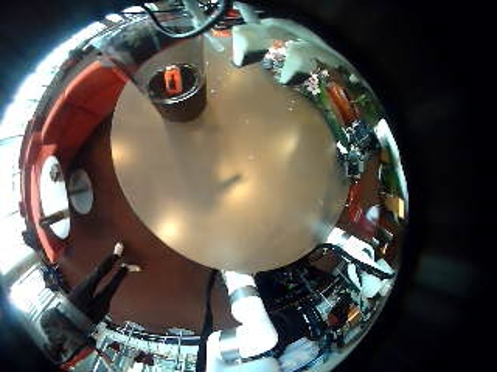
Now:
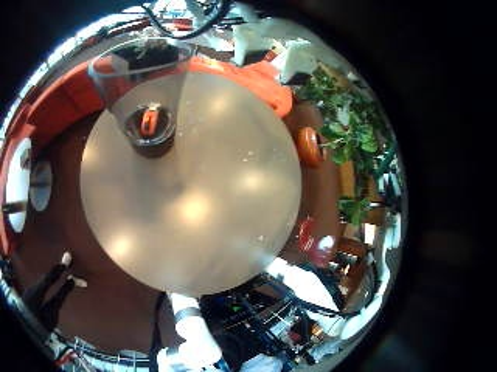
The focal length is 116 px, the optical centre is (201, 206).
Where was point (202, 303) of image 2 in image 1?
[257, 280]
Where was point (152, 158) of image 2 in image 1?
[186, 123]
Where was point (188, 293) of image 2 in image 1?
[244, 270]
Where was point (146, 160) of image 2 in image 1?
[180, 127]
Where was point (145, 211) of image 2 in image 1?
[190, 184]
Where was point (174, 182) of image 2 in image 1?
[217, 144]
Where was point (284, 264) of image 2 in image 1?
[342, 234]
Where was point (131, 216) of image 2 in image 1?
[176, 191]
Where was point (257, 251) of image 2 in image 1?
[317, 219]
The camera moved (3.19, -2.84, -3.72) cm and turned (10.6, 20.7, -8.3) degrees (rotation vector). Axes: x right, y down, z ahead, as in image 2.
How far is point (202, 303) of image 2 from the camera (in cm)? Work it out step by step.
Same point in image 1: (257, 280)
Lens distortion: too large to triangulate
Estimated depth ≈ 45.2 cm
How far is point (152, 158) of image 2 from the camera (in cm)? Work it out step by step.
Same point in image 1: (186, 123)
Lens distortion: too large to triangulate
Estimated depth ≈ 28.5 cm
